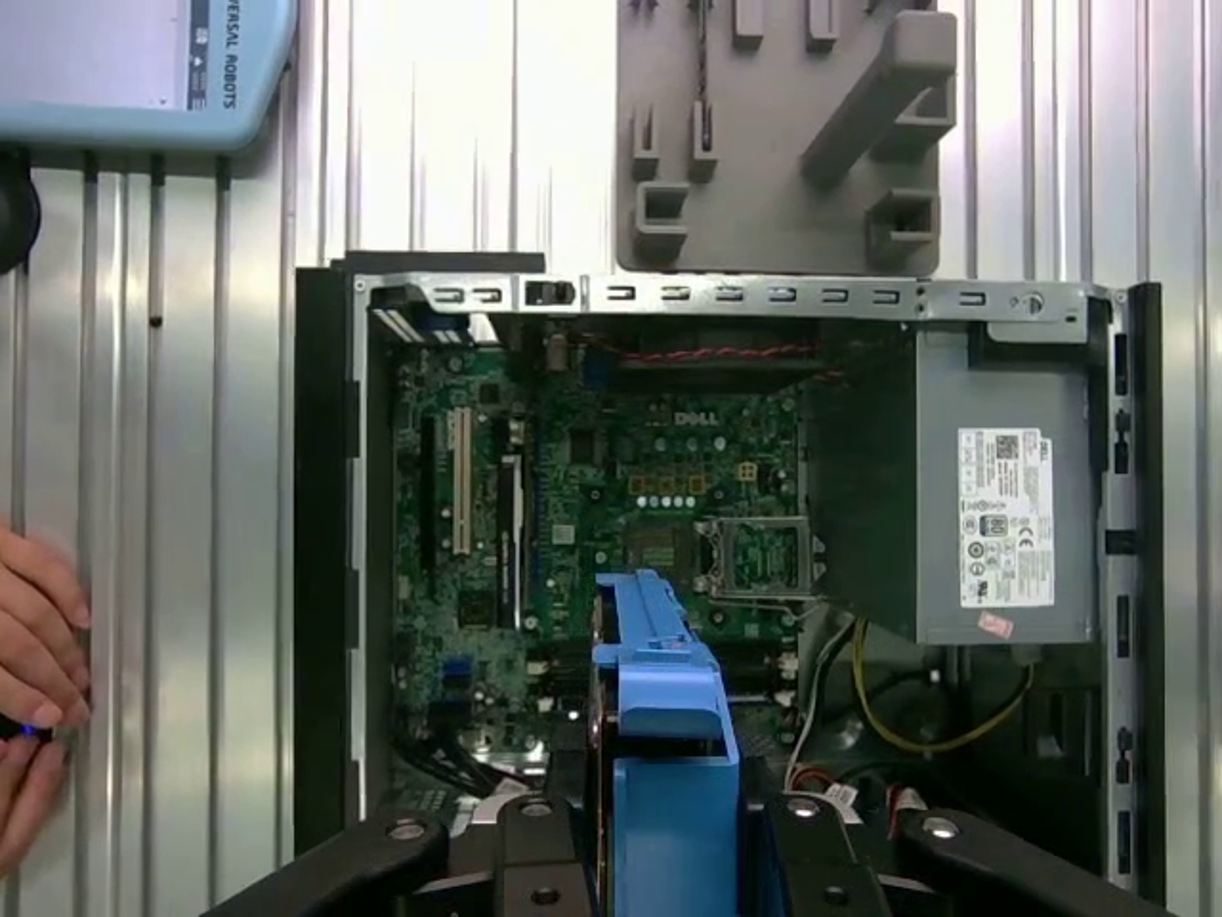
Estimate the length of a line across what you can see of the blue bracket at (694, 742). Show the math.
True size: about 1.9 cm
Edge pixels: (624, 748), (733, 739)
Size in pixels = sqrt((733 - 624)^2 + (748 - 739)^2) = 109 px
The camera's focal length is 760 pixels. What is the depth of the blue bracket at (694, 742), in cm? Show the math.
Distance = focal length * true size / size in pixels = 760 * 1.9 / 109 = 13.2 cm
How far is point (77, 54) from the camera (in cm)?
43.5
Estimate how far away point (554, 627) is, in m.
0.46
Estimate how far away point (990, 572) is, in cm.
32.7
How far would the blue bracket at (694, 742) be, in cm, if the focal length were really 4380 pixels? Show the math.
Distance = focal length * true size / size in pixels = 4380 * 1.9 / 109 = 76.3 cm
